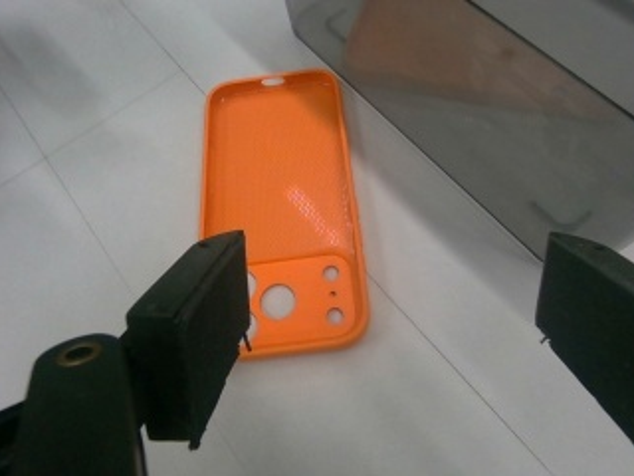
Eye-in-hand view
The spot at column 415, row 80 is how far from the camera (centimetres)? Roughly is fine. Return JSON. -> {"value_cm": 18}
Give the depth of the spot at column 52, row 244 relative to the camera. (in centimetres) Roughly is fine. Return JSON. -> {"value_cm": 23}
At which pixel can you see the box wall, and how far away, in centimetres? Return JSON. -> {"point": [549, 110], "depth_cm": 13}
